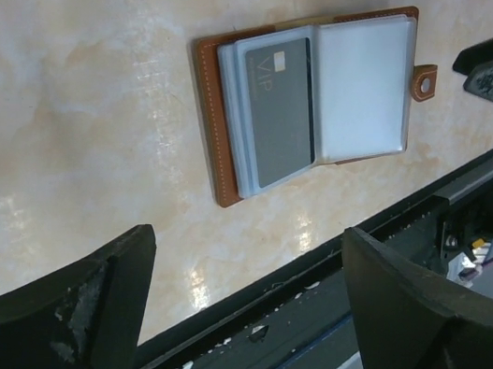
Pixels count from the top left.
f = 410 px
**Sanity check: how long is the grey credit card at column 278, row 63 really? Use cm.**
8.4

**Can you tell how far the grey credit card at column 278, row 63 is from the camera? Use cm.**
24.1

